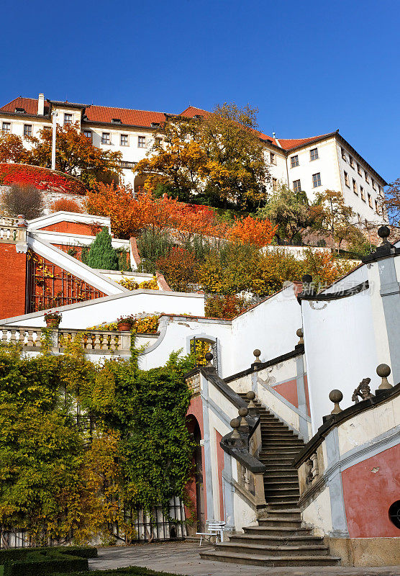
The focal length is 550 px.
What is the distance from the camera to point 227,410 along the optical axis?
12984 millimetres

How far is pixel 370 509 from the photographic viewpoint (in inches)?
327

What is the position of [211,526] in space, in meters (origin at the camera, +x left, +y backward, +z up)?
(-0.23, -11.43, -4.93)

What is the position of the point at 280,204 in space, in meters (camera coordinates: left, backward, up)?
(-5.68, -38.81, 5.88)

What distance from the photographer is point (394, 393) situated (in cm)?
841

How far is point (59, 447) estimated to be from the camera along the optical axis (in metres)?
13.8

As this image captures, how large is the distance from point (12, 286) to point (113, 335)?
775cm

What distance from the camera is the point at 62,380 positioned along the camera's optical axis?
48.3 feet

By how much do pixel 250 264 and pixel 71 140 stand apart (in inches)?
991

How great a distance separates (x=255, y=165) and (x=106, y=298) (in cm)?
2659

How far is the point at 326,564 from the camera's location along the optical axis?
27.2 feet

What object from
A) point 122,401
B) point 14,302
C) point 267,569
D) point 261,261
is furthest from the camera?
point 261,261

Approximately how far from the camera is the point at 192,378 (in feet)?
51.0

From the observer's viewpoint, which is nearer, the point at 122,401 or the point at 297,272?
the point at 122,401

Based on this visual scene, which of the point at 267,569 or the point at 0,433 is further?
the point at 0,433

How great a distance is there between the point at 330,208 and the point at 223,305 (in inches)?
822

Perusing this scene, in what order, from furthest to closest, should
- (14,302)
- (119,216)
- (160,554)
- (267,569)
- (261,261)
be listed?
(119,216) > (261,261) > (14,302) > (160,554) > (267,569)

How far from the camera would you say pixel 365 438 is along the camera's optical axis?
862cm

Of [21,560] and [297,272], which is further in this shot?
[297,272]

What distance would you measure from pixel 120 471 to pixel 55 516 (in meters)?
1.91

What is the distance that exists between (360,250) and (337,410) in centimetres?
3085

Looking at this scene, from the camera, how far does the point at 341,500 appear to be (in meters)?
8.58

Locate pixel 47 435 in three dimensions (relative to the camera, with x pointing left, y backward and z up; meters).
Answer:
(3.82, -13.82, -3.68)
